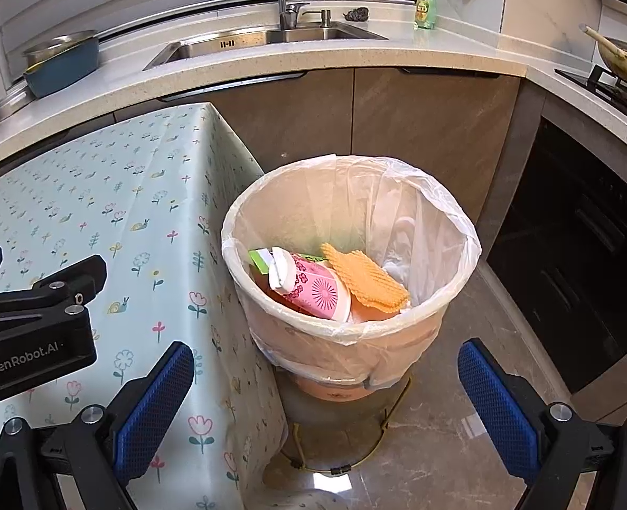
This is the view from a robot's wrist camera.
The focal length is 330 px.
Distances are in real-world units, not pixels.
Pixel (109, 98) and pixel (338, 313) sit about 57.8 cm from each other.
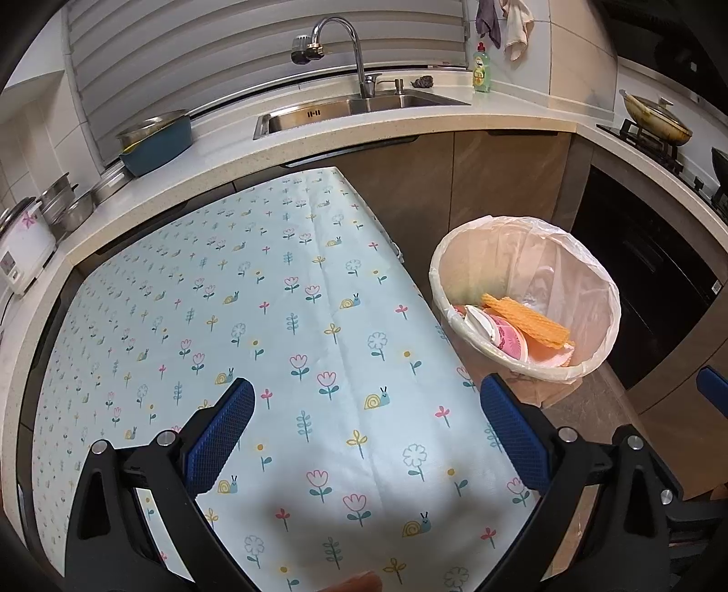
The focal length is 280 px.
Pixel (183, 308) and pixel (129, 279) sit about 20.8 cm from each other.
